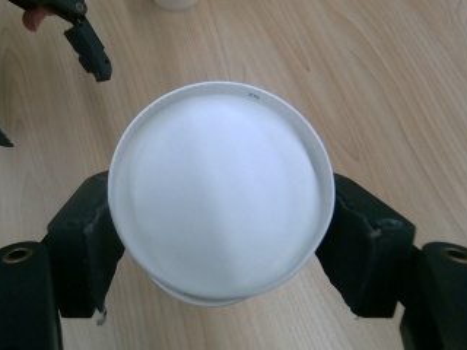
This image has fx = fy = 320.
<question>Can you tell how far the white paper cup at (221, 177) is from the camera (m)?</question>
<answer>0.080 m</answer>
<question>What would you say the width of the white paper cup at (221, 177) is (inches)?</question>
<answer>2.1 in</answer>
